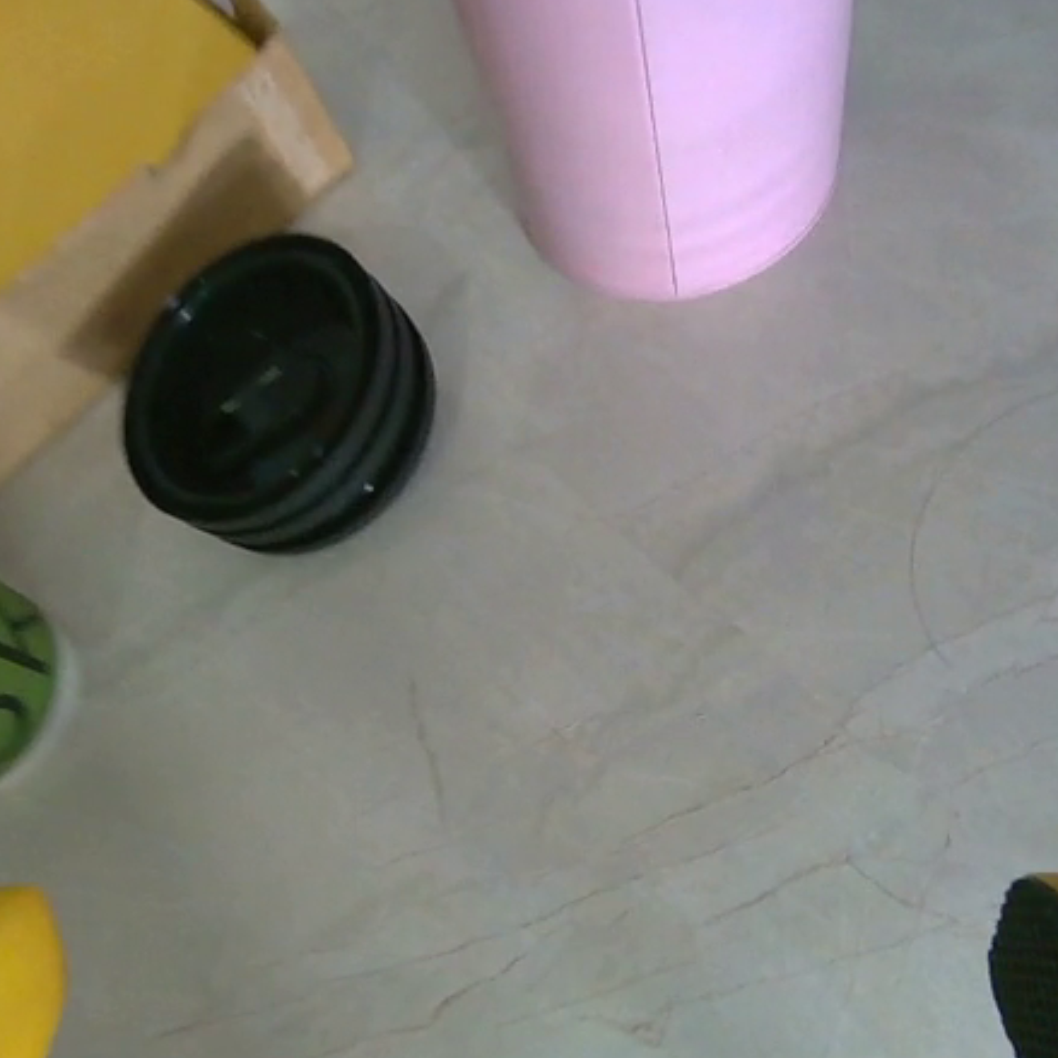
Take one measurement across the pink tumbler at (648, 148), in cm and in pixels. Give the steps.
Physical size: about 9.6 cm
Edges: (507, 148), (839, 148)
Apparent size = 839 - 507 = 332 px
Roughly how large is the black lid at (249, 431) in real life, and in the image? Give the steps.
Physical size: about 8.7 cm
Edges: (166, 515), (386, 295)
Apparent size = sqrt((386 - 166)^2 + (515 - 295)^2) = 311 px
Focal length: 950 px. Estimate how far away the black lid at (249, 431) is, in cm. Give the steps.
Distance from the camera = focal length * physical size / apparent size = 950 * 8.7 / 311 = 26.6 cm
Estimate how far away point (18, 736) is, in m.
0.273
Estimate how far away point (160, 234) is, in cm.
30.8
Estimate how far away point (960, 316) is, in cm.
27.2
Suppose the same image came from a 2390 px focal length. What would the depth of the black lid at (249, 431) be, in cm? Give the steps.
Distance from the camera = focal length * physical size / apparent size = 2390 * 8.7 / 311 = 66.9 cm
